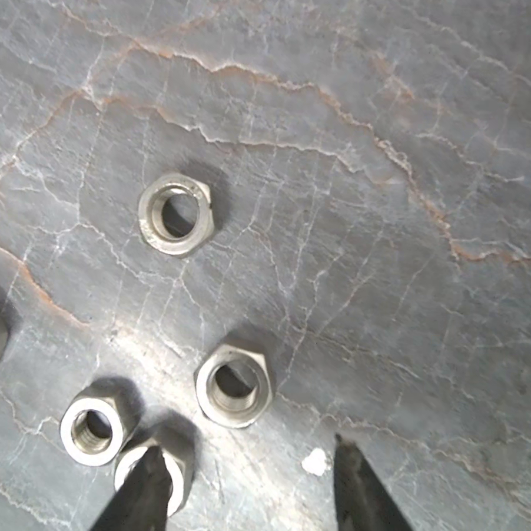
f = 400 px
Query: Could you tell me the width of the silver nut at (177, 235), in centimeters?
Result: Approx. 2.3 cm
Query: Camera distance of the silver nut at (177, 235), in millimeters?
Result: Approx. 138 mm
